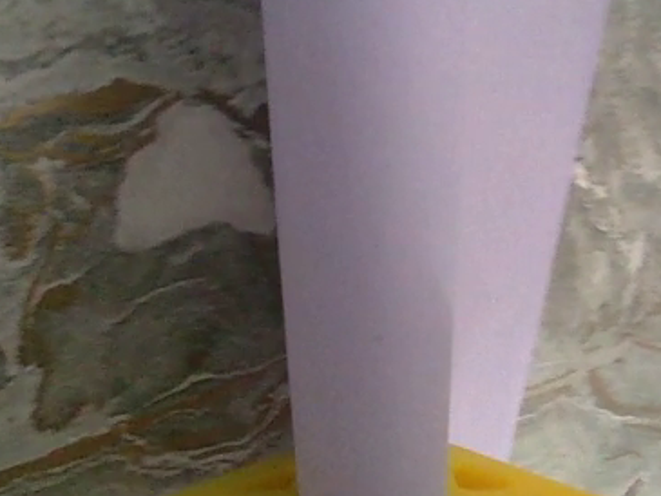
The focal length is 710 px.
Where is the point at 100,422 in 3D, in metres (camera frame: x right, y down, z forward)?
(-0.029, 0.022, 0.091)

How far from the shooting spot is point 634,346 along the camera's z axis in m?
0.16

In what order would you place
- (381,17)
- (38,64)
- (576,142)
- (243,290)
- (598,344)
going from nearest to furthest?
(381,17) → (38,64) → (243,290) → (576,142) → (598,344)

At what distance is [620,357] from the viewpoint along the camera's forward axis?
0.16 m

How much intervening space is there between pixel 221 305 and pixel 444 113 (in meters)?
0.06

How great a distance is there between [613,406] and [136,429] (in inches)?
4.58

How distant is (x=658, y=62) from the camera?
5.37 inches

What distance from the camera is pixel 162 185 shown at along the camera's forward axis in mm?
86

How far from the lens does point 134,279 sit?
88mm

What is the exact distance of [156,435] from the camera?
0.316ft

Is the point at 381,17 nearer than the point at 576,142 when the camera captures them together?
Yes

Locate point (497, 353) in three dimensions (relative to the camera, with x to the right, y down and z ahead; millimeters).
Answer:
(31, 20, 133)

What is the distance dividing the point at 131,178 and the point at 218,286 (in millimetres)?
19

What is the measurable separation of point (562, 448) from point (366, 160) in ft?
0.43

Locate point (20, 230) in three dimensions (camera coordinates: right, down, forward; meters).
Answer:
(-0.034, -0.002, 0.078)

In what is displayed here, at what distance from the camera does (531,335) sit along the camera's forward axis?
5.44 inches

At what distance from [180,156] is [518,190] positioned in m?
0.06

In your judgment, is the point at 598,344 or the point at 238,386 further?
the point at 598,344

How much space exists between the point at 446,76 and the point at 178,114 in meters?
0.05

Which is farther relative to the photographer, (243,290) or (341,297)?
(243,290)

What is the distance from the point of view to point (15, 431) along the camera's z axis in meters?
0.09

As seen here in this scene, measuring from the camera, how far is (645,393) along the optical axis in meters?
0.17

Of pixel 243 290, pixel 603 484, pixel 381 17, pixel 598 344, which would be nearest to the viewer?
pixel 381 17
